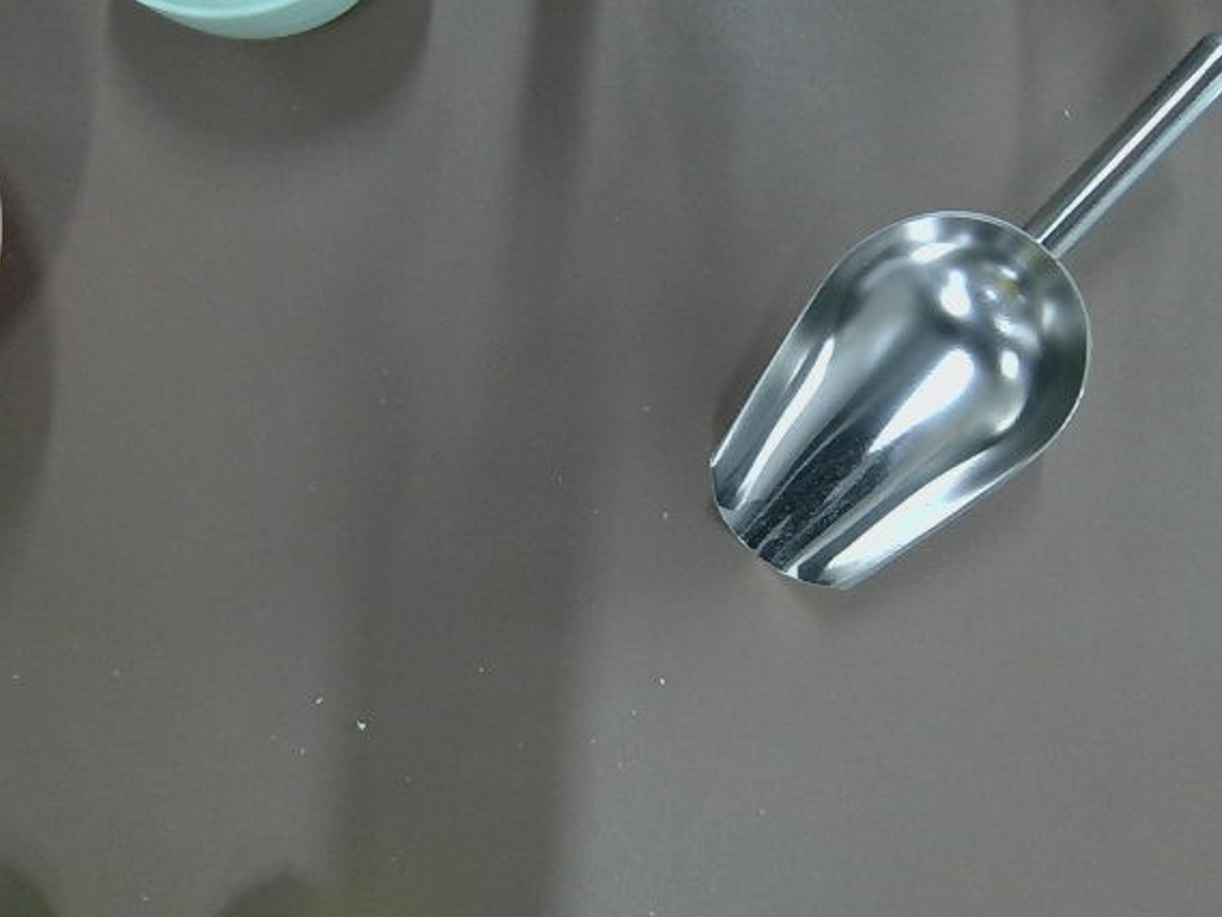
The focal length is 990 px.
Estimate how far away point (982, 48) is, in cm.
39.7
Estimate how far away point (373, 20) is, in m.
0.409
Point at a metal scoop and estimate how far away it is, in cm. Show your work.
Pixel: (913, 416)
Edge pixels: (933, 213), (1073, 412)
Apparent span = √((1073 − 933)² + (412 − 213)²) = 243 px
True span ≈ 8.5 cm
Depth = focal length × true span ÷ apparent span = 990 × 8.5 ÷ 243 = 34.6 cm
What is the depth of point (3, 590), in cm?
39.8
